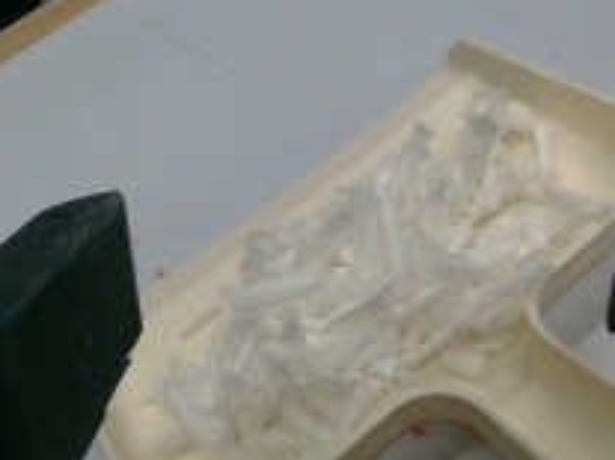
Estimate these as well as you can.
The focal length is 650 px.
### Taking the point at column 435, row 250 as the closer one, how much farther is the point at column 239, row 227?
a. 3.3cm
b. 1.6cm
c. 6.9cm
c

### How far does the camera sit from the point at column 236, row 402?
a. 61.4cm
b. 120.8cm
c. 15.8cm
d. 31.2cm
c

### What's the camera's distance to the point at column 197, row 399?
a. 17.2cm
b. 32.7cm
a

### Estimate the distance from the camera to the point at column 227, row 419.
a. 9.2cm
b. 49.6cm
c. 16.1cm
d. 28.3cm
c

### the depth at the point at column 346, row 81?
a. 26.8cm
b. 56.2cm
a

